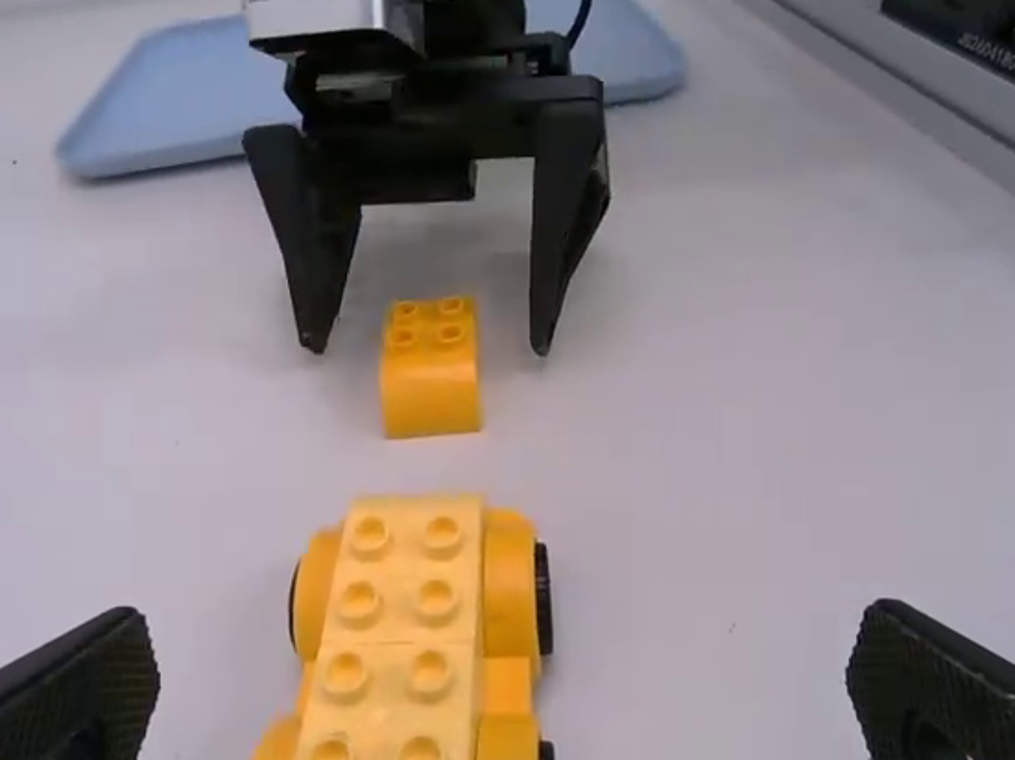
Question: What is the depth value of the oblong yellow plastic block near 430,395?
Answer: 232mm

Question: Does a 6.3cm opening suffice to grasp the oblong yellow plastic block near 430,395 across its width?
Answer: yes

